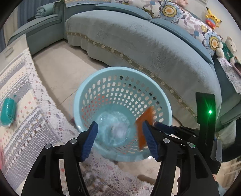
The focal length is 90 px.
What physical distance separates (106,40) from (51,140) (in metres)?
0.646

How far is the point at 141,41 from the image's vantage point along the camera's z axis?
423 mm

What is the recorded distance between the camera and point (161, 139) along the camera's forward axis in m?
0.078

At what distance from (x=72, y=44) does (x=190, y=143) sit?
44.77 inches

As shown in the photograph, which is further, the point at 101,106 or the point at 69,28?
the point at 69,28

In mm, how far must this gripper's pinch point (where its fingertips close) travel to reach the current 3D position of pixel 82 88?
139

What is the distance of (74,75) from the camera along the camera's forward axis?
0.644 meters

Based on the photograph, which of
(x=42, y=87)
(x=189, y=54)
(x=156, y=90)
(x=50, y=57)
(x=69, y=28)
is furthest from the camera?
(x=50, y=57)

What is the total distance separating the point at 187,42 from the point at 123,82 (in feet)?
2.245

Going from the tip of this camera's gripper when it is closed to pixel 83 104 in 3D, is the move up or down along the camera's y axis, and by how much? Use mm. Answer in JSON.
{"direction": "up", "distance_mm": 24}

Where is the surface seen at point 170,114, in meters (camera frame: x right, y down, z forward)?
(0.145, 0.041, 0.238)

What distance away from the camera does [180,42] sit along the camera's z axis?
0.423 m

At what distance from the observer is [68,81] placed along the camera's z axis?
0.609m

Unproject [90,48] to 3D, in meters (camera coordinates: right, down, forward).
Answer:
(-0.244, -0.424, 0.661)

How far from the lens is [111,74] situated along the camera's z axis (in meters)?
0.295

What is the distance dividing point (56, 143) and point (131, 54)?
1.844 feet

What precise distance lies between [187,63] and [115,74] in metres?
0.375

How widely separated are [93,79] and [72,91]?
414 millimetres

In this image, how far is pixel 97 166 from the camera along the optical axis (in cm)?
8.5

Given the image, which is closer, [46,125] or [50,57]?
[46,125]

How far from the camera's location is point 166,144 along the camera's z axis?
69 mm

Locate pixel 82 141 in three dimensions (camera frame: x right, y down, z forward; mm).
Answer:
(-35, 39, 75)

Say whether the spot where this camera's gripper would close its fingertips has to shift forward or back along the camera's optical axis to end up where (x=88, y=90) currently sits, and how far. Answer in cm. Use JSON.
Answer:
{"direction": "forward", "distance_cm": 11.2}

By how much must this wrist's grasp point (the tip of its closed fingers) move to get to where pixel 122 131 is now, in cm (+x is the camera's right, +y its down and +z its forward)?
(0.7, 10.7, 27.4)

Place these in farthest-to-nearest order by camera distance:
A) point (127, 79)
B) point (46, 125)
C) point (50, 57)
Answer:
1. point (50, 57)
2. point (127, 79)
3. point (46, 125)

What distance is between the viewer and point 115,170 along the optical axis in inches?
3.44
